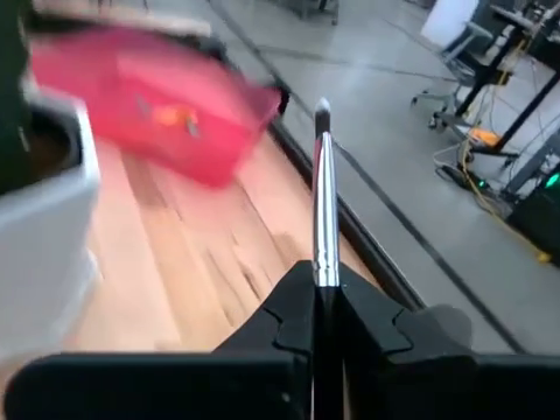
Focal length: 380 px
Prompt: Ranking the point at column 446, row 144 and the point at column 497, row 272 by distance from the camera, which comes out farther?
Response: The point at column 446, row 144

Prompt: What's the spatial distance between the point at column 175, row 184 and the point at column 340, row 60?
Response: 3.91 m

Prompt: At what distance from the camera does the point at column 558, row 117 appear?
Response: 2.71 m

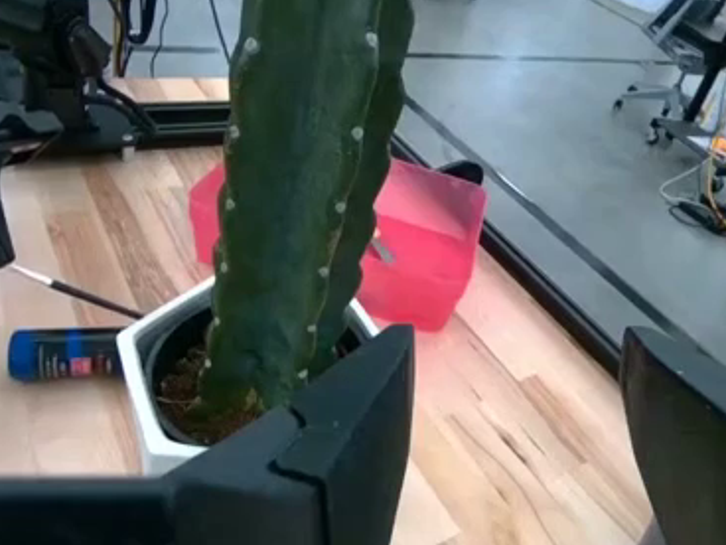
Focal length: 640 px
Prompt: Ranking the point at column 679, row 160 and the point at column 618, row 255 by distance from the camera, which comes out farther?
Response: The point at column 679, row 160

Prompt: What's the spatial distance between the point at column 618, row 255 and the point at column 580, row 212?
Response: 0.31 m

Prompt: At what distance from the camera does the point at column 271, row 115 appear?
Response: 0.24 m

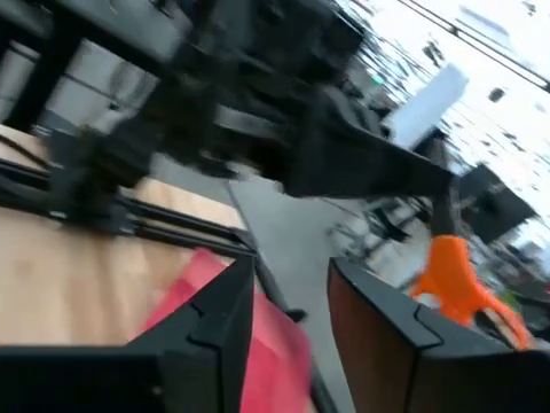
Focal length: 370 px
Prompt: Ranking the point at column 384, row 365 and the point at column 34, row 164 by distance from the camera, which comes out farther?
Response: The point at column 34, row 164

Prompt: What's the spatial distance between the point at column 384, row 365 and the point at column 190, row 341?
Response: 0.04 m

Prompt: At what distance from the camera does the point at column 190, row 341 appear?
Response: 0.06 m

